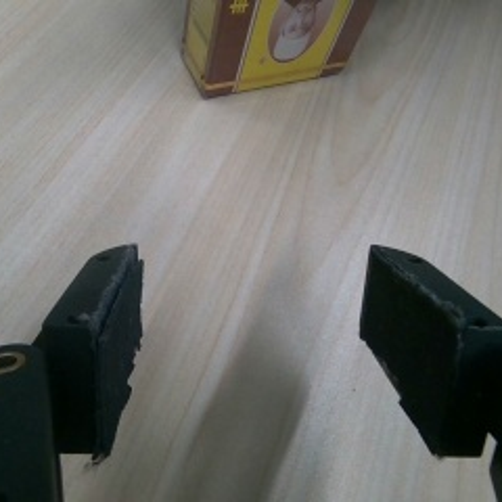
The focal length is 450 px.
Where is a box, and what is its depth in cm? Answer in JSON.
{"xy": [258, 42], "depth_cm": 14.7}
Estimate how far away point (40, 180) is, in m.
0.14
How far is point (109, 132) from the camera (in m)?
0.15
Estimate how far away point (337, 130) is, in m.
0.17
